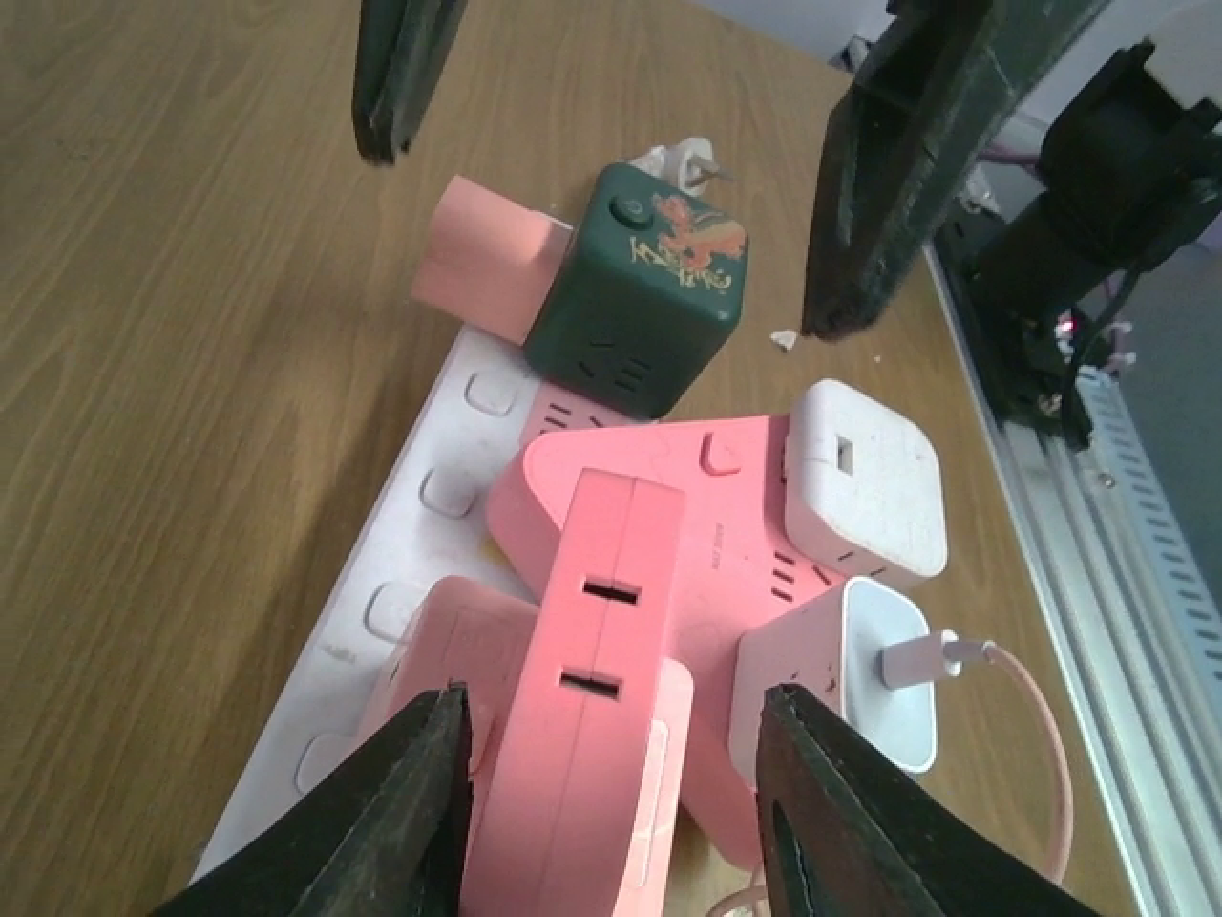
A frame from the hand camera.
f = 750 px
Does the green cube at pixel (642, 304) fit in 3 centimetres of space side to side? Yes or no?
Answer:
no
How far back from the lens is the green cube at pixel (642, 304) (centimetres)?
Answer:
22.5 centimetres
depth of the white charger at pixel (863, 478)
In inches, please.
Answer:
9.4 inches
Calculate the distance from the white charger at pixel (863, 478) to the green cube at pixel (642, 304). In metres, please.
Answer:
0.089 metres
